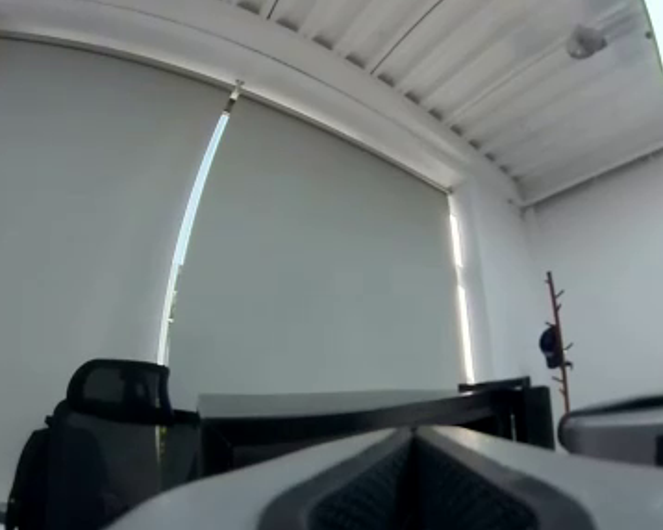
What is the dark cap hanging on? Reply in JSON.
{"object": "dark cap", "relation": "on", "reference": "coat stand"}
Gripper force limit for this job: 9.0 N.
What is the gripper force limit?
9.0 N
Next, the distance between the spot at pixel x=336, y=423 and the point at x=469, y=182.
about 2.27 metres
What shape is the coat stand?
It is a thin upright pole with short pegs sticking out.
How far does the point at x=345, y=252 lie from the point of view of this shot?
about 1.53 metres
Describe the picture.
A low, wide-angle view of a white room shows large grey roller blinds, a black office chair, a coat stand by the wall, and gripper fingers in the foreground.
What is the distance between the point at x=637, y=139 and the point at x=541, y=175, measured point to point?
about 0.96 metres
